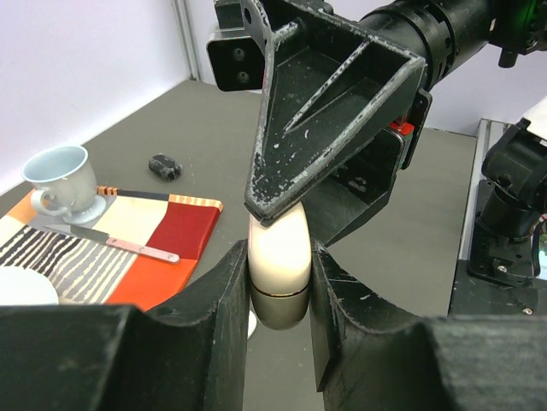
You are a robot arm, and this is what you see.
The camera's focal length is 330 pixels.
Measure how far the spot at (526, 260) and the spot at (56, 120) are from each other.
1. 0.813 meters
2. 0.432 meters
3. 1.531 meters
1
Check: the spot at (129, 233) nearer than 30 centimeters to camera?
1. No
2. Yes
1
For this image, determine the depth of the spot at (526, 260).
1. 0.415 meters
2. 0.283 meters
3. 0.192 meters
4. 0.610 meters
1
